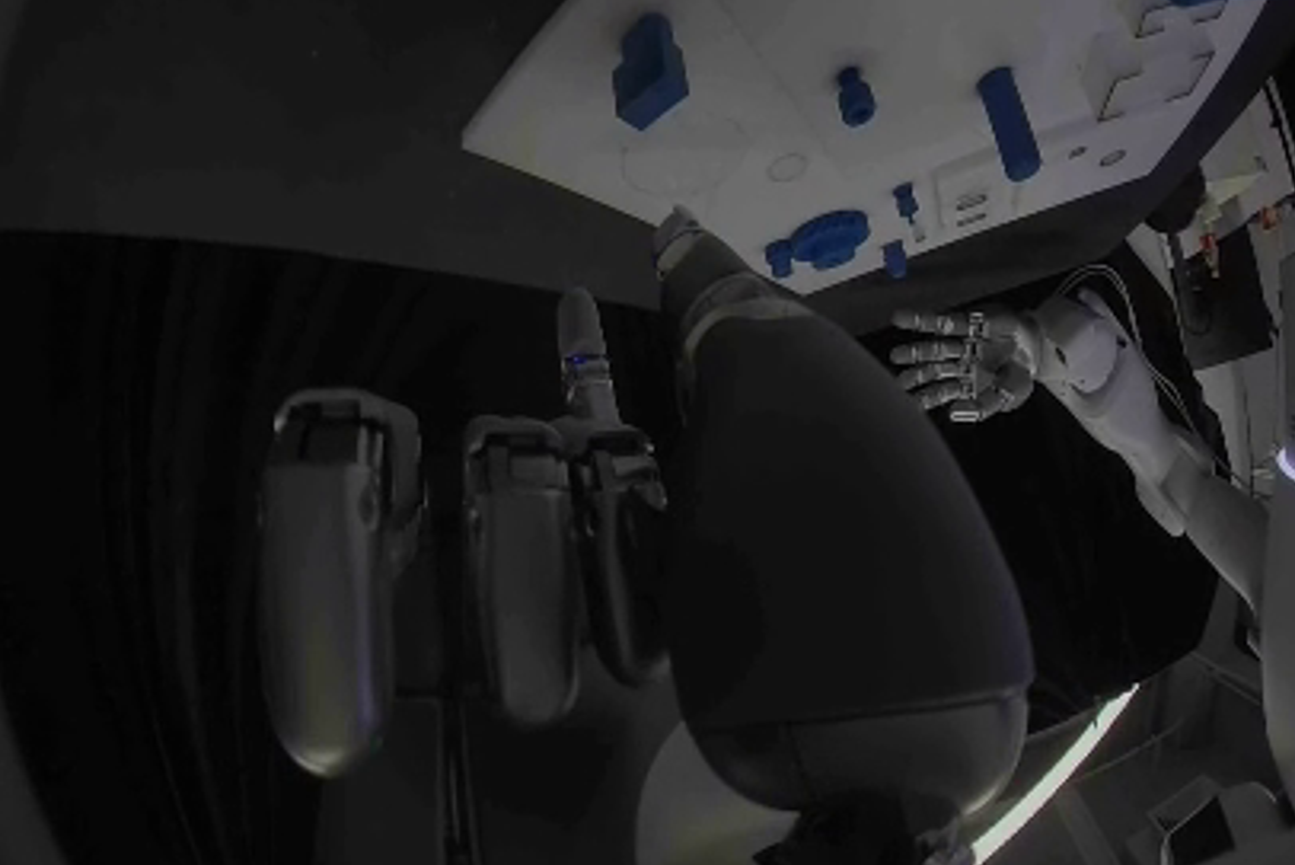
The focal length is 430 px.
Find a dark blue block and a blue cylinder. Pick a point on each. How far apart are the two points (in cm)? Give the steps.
Dark blue block: at (649, 81), depth ≈ 12.0 cm
Blue cylinder: at (1009, 122), depth ≈ 13.3 cm
Difference in the image plane ≈ 14.6 cm
Depth difference = 13.3 - 12.0 = 1.3 cm
Total distance = sqrt(difference in the image plane^2 + depth difference^2) = sqrt(14.6^2 + 1.3^2) = 14.7 cm
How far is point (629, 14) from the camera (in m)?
0.121
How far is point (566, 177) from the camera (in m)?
0.202
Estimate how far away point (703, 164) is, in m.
0.212
